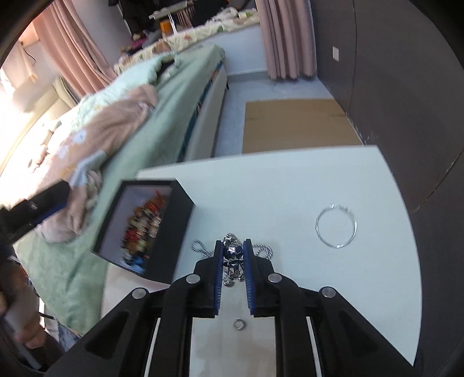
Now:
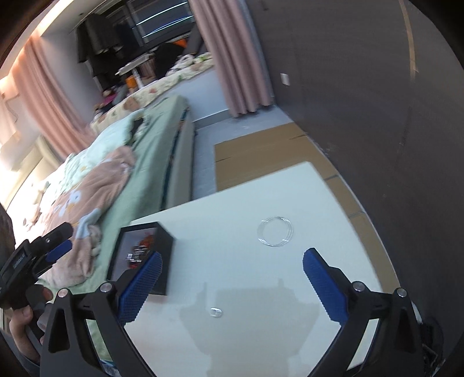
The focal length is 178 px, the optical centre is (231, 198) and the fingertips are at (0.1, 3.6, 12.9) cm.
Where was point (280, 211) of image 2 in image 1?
[343, 199]
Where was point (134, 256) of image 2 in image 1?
[136, 222]
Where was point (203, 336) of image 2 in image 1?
[210, 343]
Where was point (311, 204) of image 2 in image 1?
[378, 200]
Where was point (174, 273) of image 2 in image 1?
[186, 253]
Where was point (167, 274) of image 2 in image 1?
[176, 255]
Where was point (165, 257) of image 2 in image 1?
[177, 231]
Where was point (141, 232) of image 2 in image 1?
[151, 190]
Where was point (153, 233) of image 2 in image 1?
[166, 193]
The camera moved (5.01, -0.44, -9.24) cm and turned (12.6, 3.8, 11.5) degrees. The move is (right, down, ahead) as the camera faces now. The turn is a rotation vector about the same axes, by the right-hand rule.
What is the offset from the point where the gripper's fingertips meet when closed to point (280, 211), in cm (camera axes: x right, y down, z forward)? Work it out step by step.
Same point in image 1: (343, 199)
Lens distortion: too large to triangulate
Depth by eye: about 29.8 cm
Right of the camera: about 8.4 cm
Down from the camera: about 2.3 cm
Offset = (right, down, depth) - fingertips = (8.4, 2.3, 29.8) - (0.1, 3.6, 12.9) = (8.3, -1.3, 16.9) cm
Between the fingers? no
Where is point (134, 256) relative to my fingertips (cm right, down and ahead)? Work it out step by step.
Same point in image 1: (136, 222)
Lens distortion: too large to triangulate
Depth by eye: about 29.3 cm
Right of the camera: about -18.7 cm
Down from the camera: about 11.1 cm
Offset = (right, down, depth) - fingertips = (-18.7, 11.1, 29.3) - (0.1, 3.6, 12.9) = (-18.8, 7.5, 16.4) cm
Between the fingers? no
